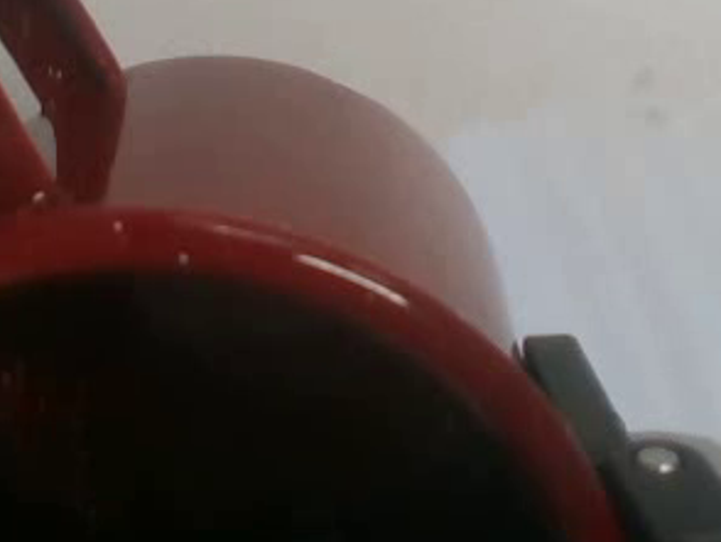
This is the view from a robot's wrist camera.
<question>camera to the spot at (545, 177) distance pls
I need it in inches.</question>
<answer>10.5 in.</answer>
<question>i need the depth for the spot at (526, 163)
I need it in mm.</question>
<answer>265 mm.</answer>
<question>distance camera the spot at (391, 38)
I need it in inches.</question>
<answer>10.3 in.</answer>
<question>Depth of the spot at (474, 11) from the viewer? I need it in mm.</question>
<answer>261 mm.</answer>
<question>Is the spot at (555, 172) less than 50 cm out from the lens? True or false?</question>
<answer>True.</answer>
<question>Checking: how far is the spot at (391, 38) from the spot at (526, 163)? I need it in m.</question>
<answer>0.033 m.</answer>
